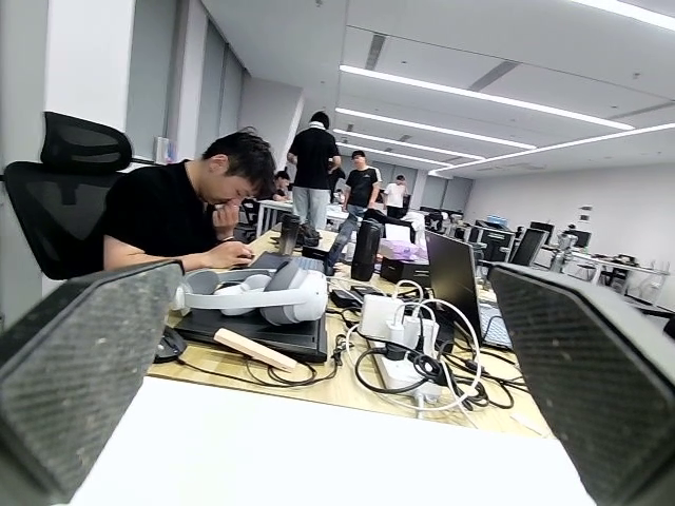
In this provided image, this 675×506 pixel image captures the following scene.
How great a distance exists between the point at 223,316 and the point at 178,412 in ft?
0.752

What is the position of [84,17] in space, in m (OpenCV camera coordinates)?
(-0.826, -0.803, 1.027)

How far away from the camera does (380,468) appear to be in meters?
0.345

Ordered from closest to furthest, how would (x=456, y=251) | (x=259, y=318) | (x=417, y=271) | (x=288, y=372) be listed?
(x=288, y=372)
(x=259, y=318)
(x=456, y=251)
(x=417, y=271)

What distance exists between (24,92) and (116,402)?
1365 millimetres

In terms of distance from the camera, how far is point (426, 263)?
122.2cm

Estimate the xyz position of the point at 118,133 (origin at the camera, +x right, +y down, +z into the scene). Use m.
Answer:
(-0.684, -0.402, 1.011)

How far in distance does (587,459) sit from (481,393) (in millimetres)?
512

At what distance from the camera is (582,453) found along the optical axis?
6.1cm

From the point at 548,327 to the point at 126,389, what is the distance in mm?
92

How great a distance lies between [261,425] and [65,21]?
133.2 cm

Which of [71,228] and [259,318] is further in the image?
[71,228]

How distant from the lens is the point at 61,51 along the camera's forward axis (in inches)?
38.43

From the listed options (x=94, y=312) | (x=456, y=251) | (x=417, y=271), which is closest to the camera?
(x=94, y=312)

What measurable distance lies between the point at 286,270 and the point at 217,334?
16.6cm

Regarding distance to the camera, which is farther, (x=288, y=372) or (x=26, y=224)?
(x=26, y=224)

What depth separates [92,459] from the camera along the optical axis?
0.206ft

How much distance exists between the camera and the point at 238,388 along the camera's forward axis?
17.41 inches

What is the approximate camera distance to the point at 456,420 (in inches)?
18.26

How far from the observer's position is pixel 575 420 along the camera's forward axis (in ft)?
0.204

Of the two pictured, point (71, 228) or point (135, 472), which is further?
point (71, 228)

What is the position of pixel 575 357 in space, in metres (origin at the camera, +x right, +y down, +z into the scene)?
(0.046, 0.019, 0.061)

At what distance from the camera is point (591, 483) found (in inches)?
2.37
